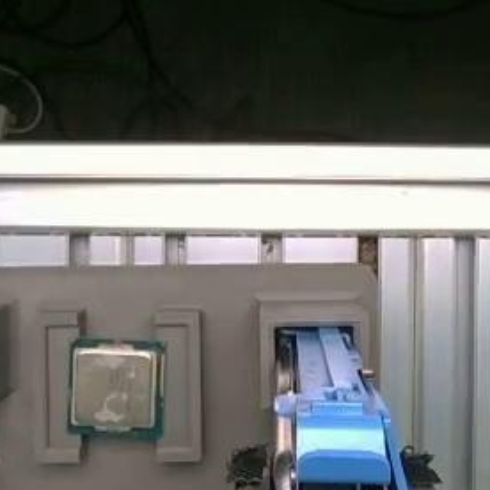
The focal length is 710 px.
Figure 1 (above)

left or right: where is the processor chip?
Left.
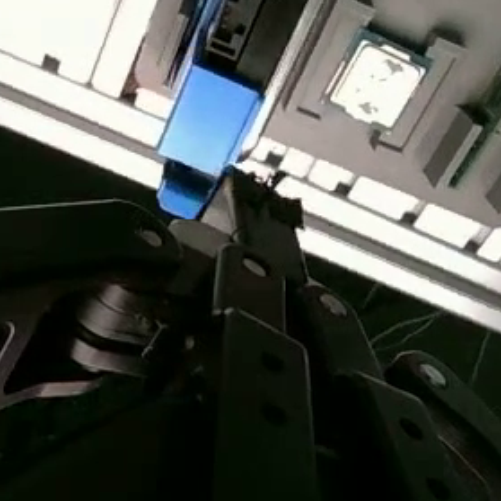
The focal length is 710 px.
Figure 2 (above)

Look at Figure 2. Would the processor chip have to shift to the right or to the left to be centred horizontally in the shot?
Left.
